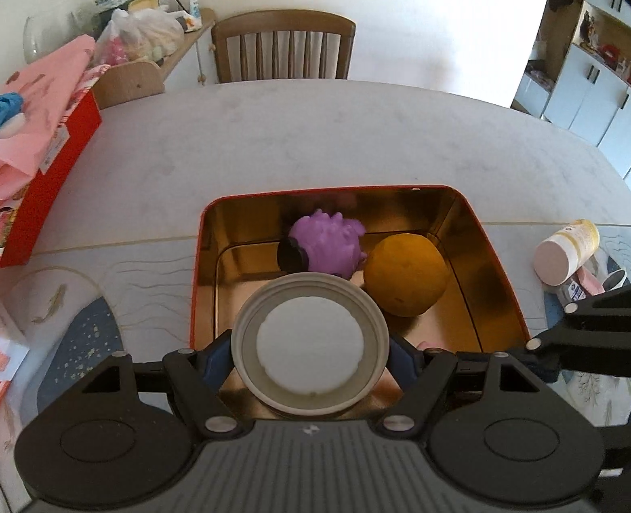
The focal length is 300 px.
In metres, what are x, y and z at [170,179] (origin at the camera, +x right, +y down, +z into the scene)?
(-0.150, -0.081, 0.281)

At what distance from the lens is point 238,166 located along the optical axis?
0.294 metres

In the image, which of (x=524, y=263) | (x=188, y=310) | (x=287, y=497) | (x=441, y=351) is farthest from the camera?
(x=524, y=263)

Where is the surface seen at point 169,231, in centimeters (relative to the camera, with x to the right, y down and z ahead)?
(-12.8, -2.2, 24.4)

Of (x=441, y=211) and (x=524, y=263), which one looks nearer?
(x=441, y=211)

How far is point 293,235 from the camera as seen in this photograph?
0.186m

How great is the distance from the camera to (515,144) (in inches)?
14.71

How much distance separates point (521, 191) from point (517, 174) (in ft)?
0.125

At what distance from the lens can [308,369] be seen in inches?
5.02

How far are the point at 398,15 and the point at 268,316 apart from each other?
1131mm

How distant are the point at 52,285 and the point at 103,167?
16.5 cm

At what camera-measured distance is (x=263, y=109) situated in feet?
1.186

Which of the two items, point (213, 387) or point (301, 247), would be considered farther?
point (301, 247)

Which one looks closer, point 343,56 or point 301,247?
point 301,247

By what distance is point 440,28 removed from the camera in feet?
2.675

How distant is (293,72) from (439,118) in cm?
72.3

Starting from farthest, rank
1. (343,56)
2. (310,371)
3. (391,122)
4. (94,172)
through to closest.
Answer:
(343,56)
(391,122)
(94,172)
(310,371)

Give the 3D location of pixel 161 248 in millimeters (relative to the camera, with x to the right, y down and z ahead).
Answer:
(-130, -7, 233)

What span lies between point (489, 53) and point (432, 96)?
0.906m

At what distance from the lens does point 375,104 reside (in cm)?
38.5

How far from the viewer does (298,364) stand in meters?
0.129

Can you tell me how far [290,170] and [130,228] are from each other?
0.166 metres

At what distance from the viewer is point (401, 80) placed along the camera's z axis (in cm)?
101.2
